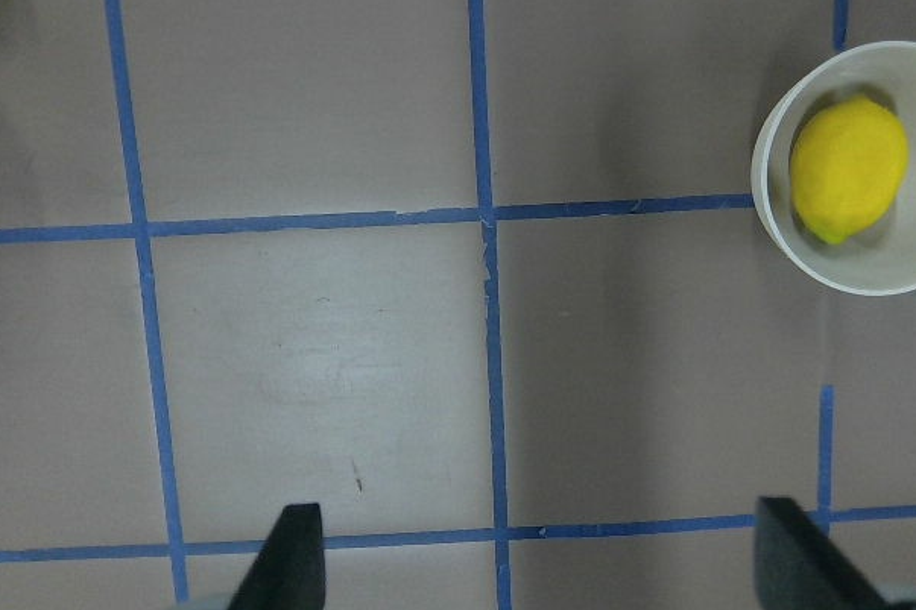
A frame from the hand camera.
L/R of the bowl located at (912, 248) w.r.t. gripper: right
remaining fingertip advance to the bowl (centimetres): 30
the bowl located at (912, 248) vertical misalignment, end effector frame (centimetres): up by 3
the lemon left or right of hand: right
